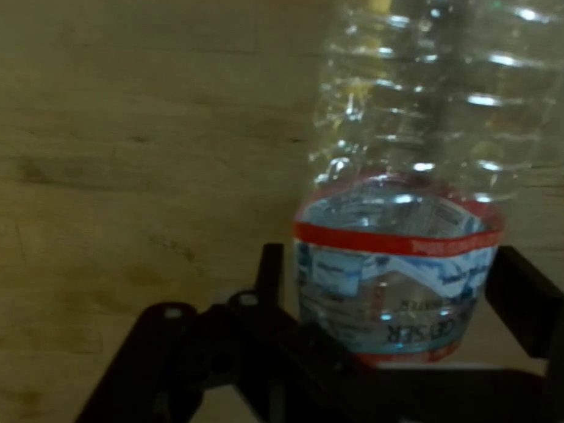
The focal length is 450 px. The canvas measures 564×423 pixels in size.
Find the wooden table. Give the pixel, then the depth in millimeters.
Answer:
(91,178), 182 millimeters

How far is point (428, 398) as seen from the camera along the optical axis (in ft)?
0.276

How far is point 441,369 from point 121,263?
14.6 cm

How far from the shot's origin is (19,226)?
0.635 ft

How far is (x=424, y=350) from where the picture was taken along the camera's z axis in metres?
0.127

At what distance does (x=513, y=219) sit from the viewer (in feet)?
0.566

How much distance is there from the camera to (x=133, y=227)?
18.9 cm

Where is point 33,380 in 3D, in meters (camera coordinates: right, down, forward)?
(-0.124, 0.085, 0.229)

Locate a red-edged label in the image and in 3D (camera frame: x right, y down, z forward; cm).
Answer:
(396, 286), at (3.0, 2.0, 11.8)

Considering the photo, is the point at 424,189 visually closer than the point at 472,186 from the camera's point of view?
Yes

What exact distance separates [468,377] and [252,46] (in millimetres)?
123

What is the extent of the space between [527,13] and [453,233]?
8.3 centimetres

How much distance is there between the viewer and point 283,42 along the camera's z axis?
0.508ft

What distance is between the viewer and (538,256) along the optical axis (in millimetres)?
178

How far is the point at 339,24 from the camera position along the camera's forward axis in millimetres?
151

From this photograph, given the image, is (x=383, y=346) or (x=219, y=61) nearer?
(x=383, y=346)

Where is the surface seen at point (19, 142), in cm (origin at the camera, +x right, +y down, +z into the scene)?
(-10.1, -2.7, 17.8)

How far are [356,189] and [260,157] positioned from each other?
0.197 ft

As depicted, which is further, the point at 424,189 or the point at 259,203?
the point at 259,203
